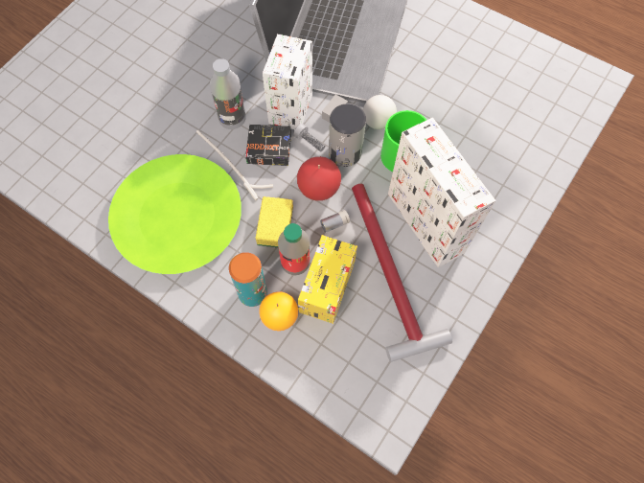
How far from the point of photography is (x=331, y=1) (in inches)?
53.05

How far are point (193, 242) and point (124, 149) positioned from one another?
0.261m

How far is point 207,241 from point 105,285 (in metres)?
1.039

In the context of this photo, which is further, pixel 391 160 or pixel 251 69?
pixel 251 69

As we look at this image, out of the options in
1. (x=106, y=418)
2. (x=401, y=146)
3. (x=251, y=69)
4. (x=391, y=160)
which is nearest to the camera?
(x=401, y=146)

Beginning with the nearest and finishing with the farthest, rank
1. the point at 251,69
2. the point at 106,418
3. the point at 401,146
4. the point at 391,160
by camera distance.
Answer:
the point at 401,146
the point at 391,160
the point at 251,69
the point at 106,418

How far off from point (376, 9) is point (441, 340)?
2.470 feet

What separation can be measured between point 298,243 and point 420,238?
249mm

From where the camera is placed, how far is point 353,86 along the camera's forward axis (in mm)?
1255

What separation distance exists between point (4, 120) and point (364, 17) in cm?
80.1

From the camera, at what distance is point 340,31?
4.309 ft

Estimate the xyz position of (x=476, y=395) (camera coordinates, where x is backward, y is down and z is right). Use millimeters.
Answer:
(-1877, 472, 474)

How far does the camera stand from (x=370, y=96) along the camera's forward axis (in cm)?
124.6

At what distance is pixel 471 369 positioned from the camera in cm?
190.9

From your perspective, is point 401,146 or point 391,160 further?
point 391,160

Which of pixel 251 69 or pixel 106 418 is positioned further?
pixel 106 418

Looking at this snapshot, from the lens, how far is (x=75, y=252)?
2.053m

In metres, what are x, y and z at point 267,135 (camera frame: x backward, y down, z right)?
(-1.186, -0.209, -0.107)

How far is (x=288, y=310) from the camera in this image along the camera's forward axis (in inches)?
39.93

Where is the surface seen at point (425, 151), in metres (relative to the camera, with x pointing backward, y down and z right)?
(-0.960, -0.141, 0.163)

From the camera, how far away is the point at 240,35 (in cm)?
132.4

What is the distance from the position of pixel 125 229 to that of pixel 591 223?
5.352 ft

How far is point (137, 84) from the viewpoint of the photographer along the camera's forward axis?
4.167 ft
